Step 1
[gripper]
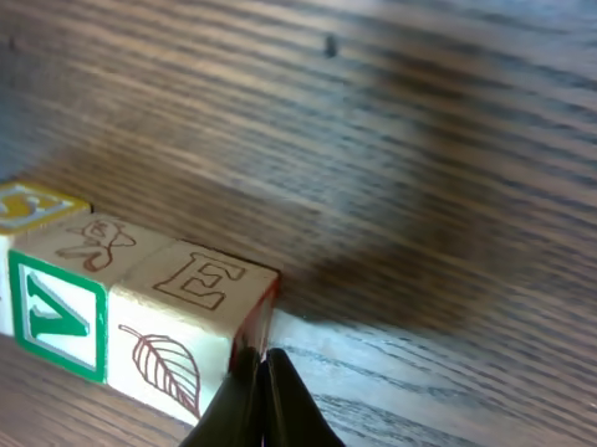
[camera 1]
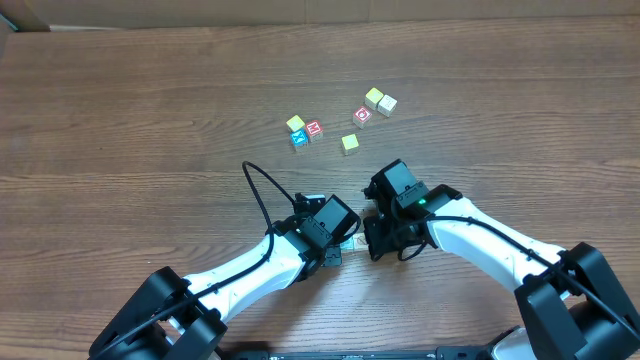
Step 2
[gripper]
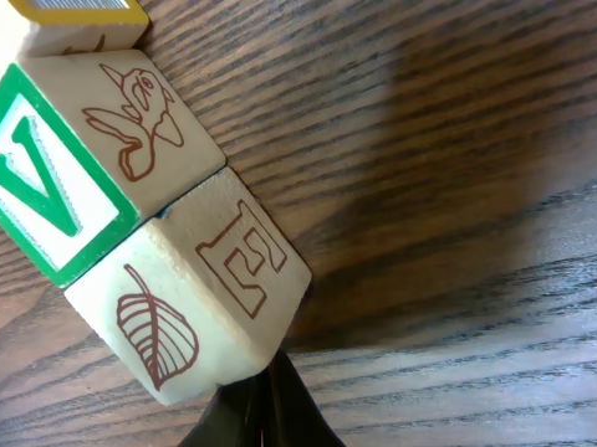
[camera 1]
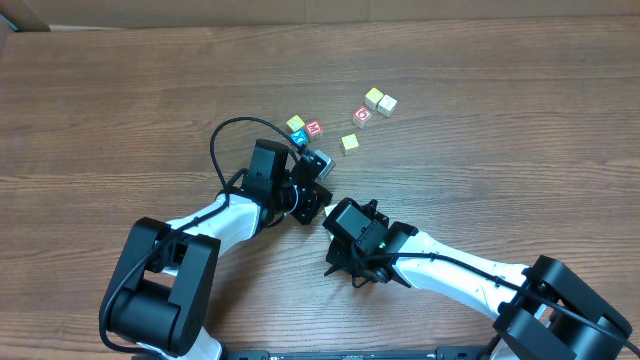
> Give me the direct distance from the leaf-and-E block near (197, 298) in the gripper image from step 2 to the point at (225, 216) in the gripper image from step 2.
About 0.018 m apart.
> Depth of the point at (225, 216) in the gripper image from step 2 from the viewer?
It's roughly 0.076 m from the lens.
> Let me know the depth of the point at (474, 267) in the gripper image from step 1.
Looks like 0.094 m.
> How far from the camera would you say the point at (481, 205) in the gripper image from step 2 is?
The depth is 0.076 m.
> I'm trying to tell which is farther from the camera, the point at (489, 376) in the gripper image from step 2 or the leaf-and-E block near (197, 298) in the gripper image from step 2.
The point at (489, 376) in the gripper image from step 2 is further.
